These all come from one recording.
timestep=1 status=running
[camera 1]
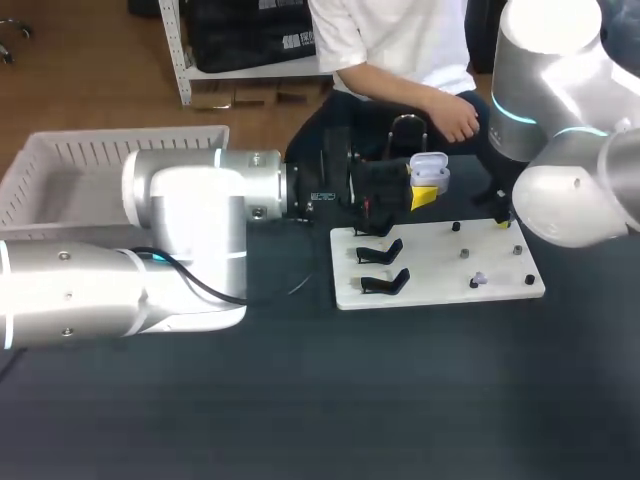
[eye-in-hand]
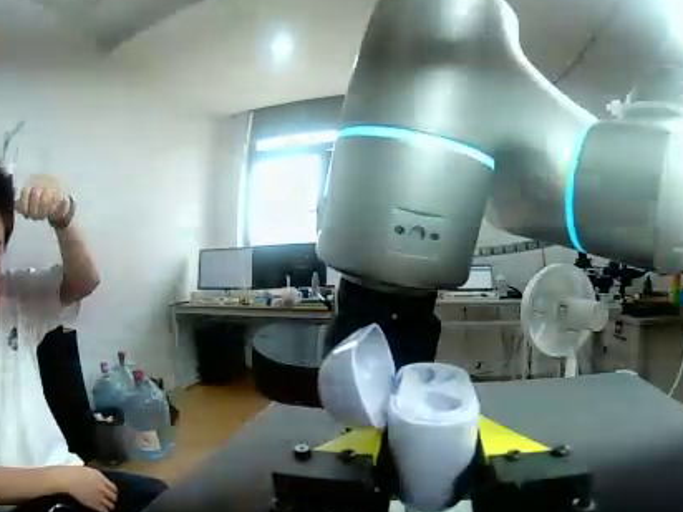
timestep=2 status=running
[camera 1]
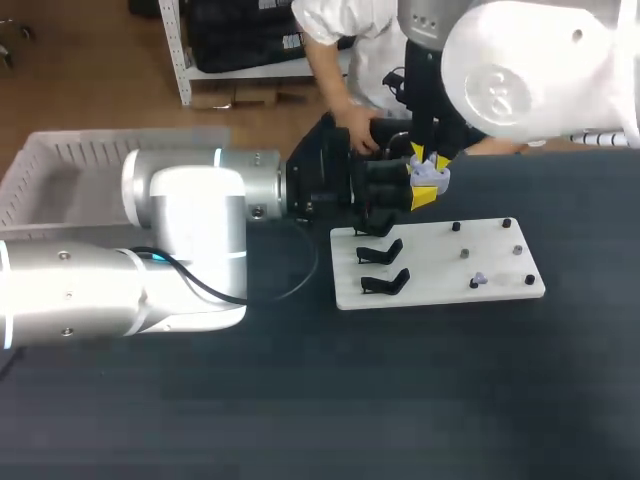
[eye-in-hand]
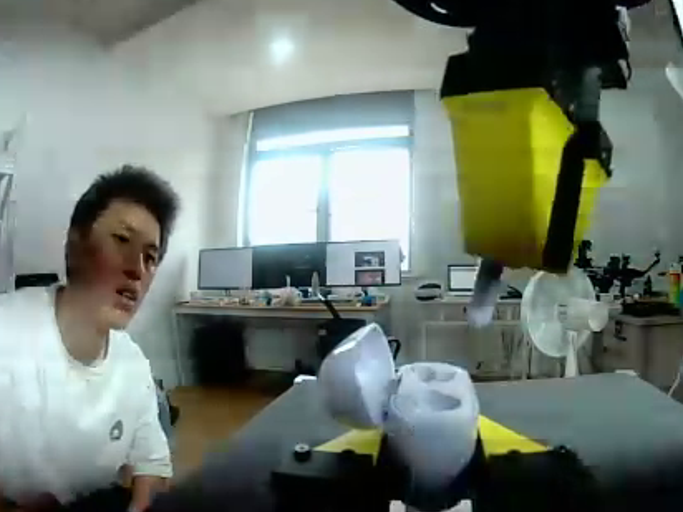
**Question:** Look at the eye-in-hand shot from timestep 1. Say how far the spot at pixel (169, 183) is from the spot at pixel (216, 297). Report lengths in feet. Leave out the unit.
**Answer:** 3.4

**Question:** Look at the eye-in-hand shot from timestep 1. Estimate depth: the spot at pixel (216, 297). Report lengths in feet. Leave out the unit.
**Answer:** 9.2

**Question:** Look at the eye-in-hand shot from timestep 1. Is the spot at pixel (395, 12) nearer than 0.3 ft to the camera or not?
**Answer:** no

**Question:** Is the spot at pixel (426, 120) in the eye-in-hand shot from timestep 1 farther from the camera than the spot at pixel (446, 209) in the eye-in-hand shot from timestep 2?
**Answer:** no

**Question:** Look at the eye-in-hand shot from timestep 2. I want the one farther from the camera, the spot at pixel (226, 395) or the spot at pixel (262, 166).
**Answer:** spot at pixel (262, 166)

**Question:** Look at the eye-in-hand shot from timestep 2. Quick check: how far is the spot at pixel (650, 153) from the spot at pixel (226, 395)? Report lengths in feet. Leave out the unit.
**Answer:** 13.8

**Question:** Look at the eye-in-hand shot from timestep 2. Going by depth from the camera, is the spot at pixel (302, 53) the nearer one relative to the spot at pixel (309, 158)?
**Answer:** yes

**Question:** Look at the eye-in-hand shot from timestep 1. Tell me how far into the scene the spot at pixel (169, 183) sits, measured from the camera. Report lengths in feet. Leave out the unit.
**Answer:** 8.9

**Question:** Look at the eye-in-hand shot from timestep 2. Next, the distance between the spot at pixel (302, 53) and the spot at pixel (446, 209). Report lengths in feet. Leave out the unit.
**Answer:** 5.7

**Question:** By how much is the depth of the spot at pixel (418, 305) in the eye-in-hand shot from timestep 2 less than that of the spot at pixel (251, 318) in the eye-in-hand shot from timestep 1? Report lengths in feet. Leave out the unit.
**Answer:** 1.9

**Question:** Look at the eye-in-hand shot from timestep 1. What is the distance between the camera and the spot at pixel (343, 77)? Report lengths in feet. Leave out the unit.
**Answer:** 8.9

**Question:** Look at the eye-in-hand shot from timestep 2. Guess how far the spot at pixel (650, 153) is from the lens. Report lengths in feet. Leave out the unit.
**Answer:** 6.8

